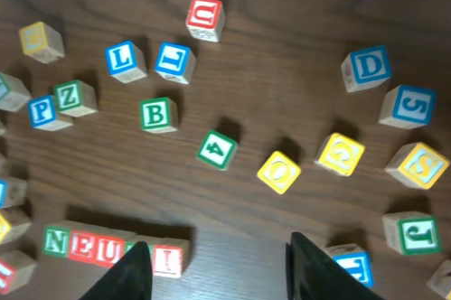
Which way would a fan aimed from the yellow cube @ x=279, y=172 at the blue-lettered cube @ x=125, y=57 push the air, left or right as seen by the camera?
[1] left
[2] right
1
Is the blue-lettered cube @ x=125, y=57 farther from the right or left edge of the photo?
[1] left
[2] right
2
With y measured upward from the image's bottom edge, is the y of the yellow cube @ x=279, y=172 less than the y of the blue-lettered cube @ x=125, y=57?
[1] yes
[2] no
1
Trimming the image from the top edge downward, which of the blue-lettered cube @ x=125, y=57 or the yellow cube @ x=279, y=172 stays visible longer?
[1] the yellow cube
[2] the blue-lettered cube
1
